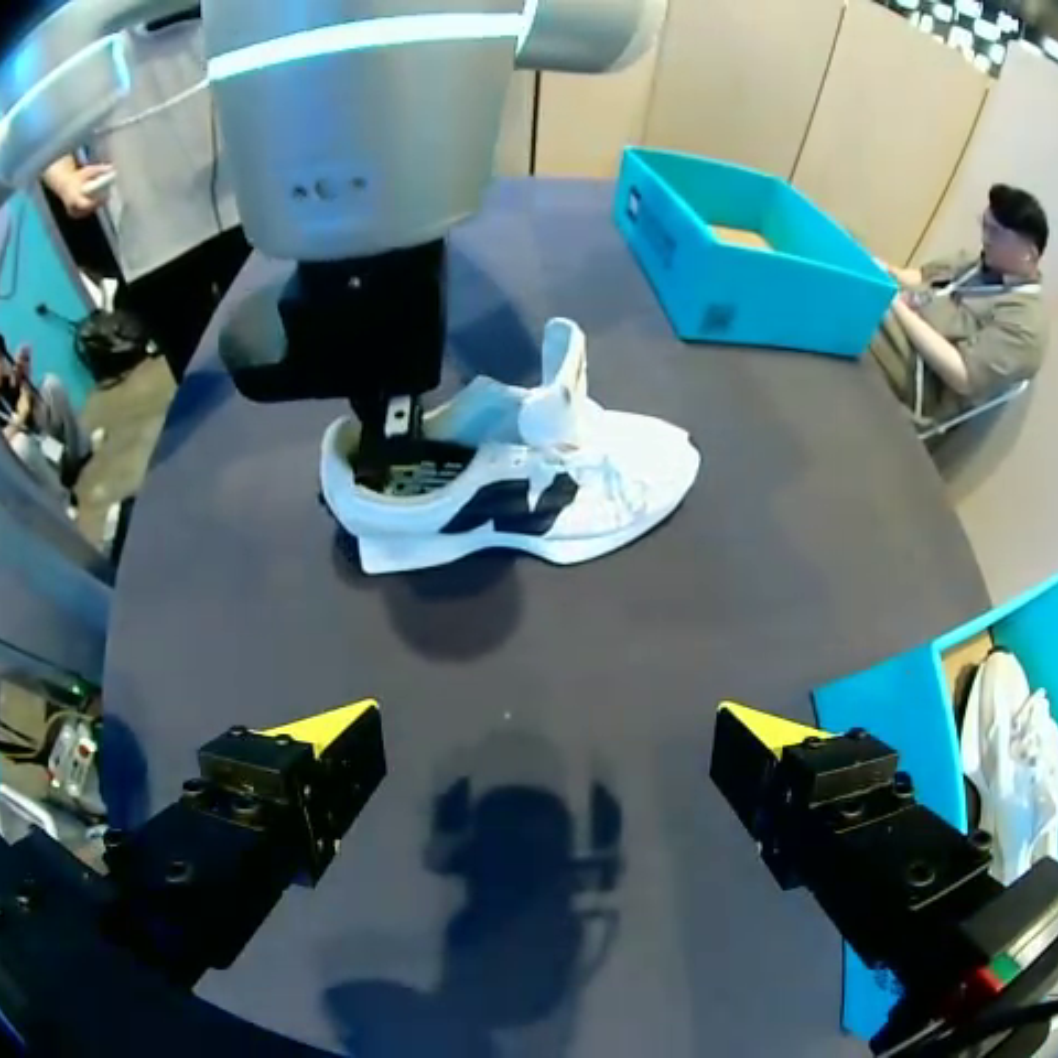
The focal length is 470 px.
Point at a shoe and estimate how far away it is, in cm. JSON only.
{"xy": [569, 479], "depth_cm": 32.0}
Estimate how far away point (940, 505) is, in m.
0.431
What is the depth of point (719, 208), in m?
0.634
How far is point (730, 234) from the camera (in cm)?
66.1
